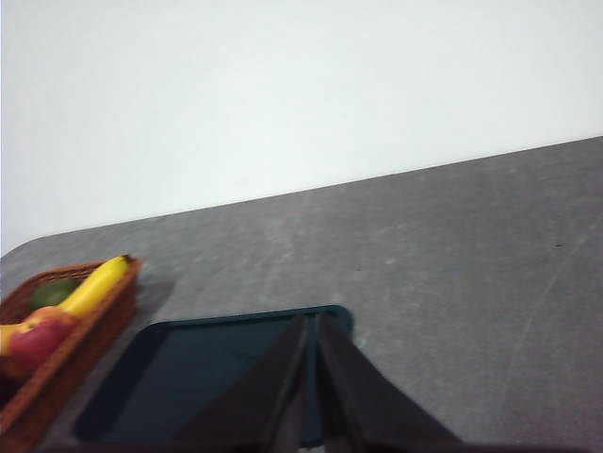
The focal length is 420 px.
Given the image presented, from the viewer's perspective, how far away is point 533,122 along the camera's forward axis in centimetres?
67.1

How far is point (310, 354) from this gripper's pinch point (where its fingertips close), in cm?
31.2

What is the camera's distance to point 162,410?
409mm

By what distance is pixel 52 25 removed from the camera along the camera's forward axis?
72.2cm

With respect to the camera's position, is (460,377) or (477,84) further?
(477,84)

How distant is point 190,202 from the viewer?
2.788 feet

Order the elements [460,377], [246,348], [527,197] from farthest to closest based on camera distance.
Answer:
1. [527,197]
2. [246,348]
3. [460,377]

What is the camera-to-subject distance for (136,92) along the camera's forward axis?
75.5cm

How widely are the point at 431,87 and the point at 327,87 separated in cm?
16.5

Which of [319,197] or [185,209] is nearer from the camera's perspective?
[319,197]

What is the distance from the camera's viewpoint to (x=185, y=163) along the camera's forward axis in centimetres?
80.9

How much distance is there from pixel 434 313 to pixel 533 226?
187mm

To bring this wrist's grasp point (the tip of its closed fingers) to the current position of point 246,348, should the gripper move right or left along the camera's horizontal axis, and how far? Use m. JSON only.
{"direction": "left", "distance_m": 0.068}

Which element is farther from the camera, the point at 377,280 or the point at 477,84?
the point at 477,84

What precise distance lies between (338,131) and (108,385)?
50.4cm

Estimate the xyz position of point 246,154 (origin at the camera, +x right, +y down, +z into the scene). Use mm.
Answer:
(-115, -130, 779)

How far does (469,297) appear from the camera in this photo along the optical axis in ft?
1.43

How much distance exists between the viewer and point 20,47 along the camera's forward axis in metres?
0.75

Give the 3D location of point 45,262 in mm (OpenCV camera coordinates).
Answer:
(-507, 72, 823)

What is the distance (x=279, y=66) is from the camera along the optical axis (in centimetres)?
69.2

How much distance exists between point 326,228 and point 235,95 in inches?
11.27

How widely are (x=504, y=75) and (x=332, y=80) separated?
0.859 feet

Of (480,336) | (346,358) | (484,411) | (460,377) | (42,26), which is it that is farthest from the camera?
(42,26)

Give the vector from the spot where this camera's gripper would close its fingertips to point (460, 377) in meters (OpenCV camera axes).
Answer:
(0.125, 0.097, 0.232)

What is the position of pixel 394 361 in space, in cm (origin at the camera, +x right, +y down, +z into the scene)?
(7.8, 12.5, 38.8)

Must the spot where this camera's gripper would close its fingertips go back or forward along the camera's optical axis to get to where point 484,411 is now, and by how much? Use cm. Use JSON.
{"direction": "forward", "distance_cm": 20.1}

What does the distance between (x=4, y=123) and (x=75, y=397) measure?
63.4cm
